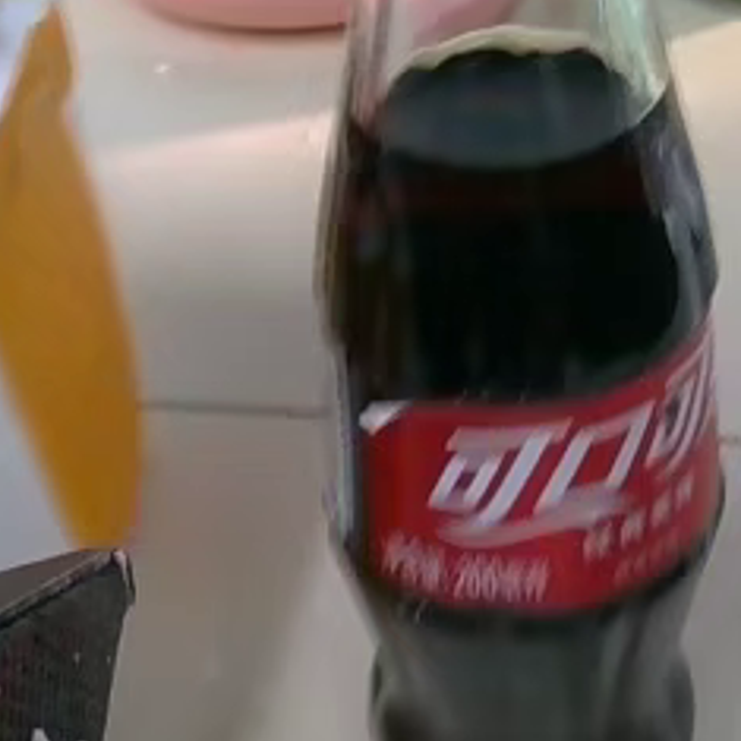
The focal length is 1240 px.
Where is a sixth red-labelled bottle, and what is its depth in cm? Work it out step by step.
Location: (528, 370)
Edge pixels: (326, 319), (711, 307)
Span in the image = √((711 − 326)² + (319 − 307)²) = 385 px
Physical span ≈ 4.8 cm
Depth = focal length × physical span ÷ span in the image = 1240 × 4.8 ÷ 385 = 15.5 cm
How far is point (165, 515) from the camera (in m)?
0.273
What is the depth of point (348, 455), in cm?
16.3
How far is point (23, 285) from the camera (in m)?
0.210
